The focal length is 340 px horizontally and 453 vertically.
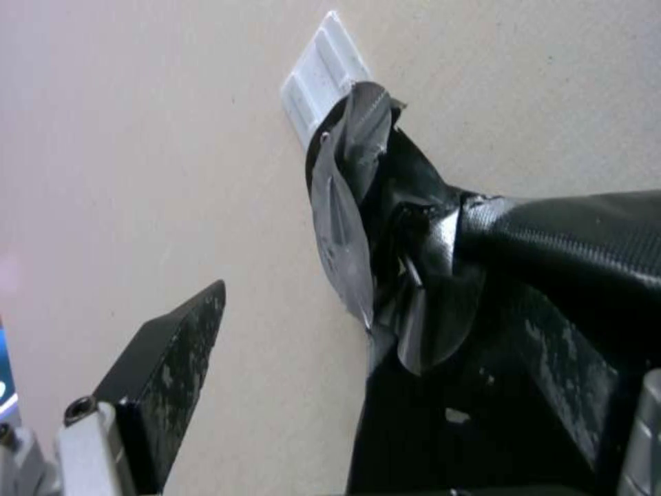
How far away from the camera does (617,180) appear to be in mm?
116
